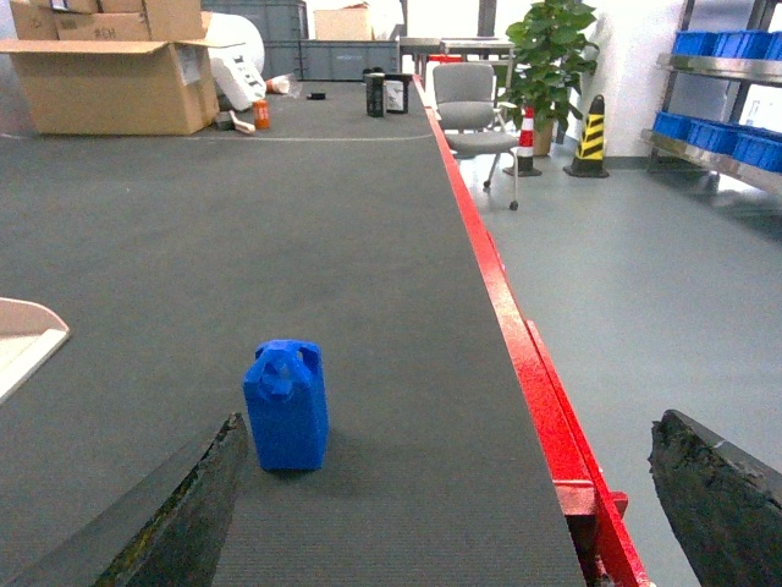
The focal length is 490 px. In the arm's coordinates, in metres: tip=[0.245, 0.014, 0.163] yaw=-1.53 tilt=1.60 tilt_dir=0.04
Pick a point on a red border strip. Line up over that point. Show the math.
Red border strip: at (526, 355)
Where the gripper would land: below the image
Offset right in the image ≈ 0.111 m
Offset up in the image ≈ 0.329 m
Image right, in the arm's axes = (cos(yaw), sin(yaw)) = (cos(-1.53), sin(-1.53)) = (0.041, -0.999)
Image up, in the arm's axes = (-sin(yaw), cos(yaw)) = (0.999, 0.041)
Move = offset right * image right + offset up * image up = 0.111 * (0.041, -0.999) + 0.329 * (0.999, 0.041) = (0.333, -0.097) m
Target = tip + move = (0.245, 0.014) + (0.333, -0.097) = (0.578, -0.083) m
Distance to move = sqrt(0.333^2 + (-0.097)^2) = 0.347 m
Lined up to begin with (within 0.02 m)? 0.347 >= 0.02, so no
